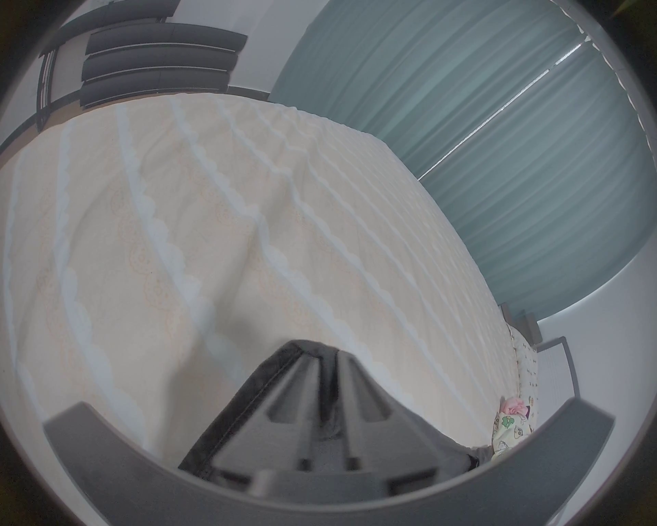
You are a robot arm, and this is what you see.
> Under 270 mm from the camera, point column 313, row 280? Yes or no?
yes
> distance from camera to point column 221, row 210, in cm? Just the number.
14
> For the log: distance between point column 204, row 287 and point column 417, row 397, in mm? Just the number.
235
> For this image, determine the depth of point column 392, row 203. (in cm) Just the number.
38
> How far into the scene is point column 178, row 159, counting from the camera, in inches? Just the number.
5
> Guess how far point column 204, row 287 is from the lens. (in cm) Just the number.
10
